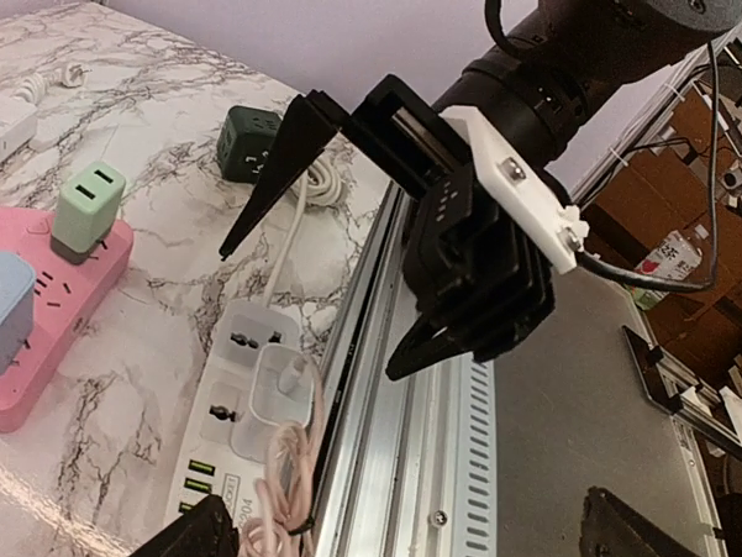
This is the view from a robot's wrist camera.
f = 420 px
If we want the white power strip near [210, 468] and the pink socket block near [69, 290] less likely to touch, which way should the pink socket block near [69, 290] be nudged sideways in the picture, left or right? left
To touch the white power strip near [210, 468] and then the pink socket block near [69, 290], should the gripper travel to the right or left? left
